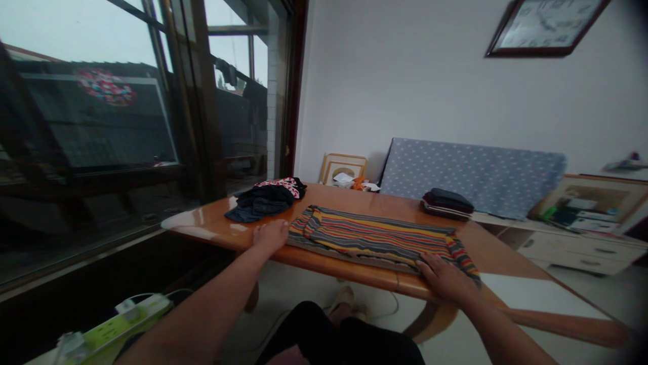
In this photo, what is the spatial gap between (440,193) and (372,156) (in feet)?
3.172

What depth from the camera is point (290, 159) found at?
1727 millimetres

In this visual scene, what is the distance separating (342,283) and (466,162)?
5.199 ft

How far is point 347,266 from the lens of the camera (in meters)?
0.407

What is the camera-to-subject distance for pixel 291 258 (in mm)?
416

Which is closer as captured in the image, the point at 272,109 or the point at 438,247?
the point at 438,247

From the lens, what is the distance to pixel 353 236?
52.9 centimetres

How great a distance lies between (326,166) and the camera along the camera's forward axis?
1.878 m

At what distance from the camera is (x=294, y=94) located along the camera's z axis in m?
1.390

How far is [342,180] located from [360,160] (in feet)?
1.156

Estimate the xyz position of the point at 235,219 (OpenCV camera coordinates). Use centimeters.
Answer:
(-31.7, 14.8, 56.8)

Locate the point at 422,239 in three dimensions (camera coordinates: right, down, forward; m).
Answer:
(0.334, 0.238, 0.556)

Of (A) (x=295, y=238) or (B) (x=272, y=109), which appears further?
(B) (x=272, y=109)

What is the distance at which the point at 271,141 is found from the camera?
1.658 metres

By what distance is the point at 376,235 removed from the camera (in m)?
0.550

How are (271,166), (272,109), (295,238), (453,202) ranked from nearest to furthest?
(295,238) < (453,202) < (272,109) < (271,166)

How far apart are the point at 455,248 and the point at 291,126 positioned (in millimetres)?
1618

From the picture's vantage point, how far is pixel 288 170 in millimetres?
1777

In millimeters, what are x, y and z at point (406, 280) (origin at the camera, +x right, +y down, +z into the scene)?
(194, 296, 387)

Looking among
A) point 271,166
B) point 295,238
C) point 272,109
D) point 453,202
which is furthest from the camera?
point 271,166

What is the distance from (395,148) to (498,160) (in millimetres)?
828

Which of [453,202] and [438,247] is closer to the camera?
[438,247]

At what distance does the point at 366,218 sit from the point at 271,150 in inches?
58.17
